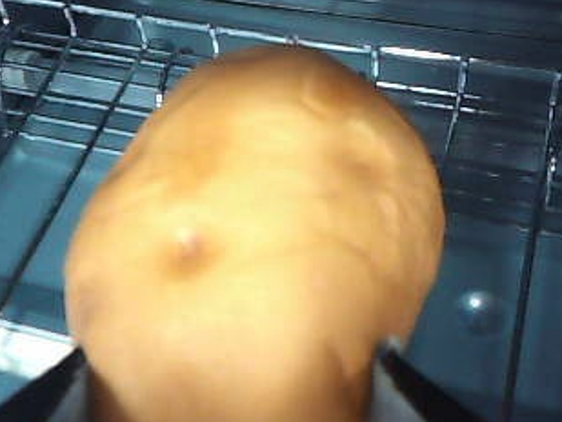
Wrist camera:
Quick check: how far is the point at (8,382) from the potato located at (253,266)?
About 14.0 cm.
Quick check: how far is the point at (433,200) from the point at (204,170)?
About 4.3 cm.
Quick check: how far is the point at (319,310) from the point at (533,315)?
About 13.0 cm.
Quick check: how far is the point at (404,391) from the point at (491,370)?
About 11.2 cm.
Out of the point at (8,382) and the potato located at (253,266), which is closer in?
It's the potato located at (253,266).
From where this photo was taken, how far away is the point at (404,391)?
Estimated at 11.6 cm.
